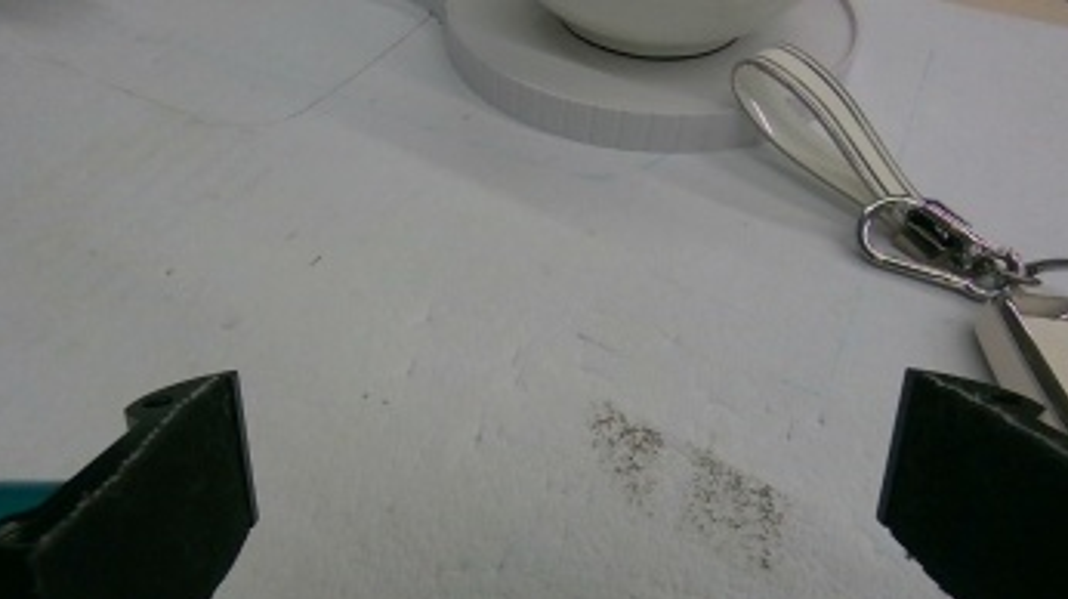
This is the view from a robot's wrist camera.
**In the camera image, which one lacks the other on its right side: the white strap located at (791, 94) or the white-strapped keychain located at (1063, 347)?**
the white-strapped keychain

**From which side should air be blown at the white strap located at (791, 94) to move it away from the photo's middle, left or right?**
left

